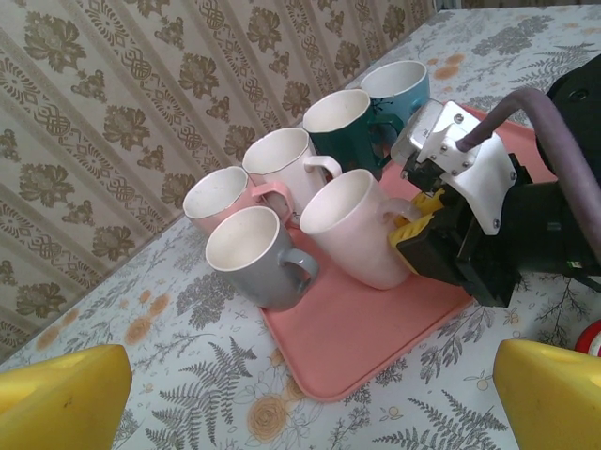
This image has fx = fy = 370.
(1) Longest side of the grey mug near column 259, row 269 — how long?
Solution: 4.6 inches
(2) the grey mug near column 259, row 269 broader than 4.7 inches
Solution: no
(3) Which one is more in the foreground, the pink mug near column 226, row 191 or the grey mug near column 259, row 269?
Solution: the grey mug
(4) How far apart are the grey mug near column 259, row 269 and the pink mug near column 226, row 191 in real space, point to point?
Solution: 5.4 inches
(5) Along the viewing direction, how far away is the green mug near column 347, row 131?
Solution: 15.8 inches
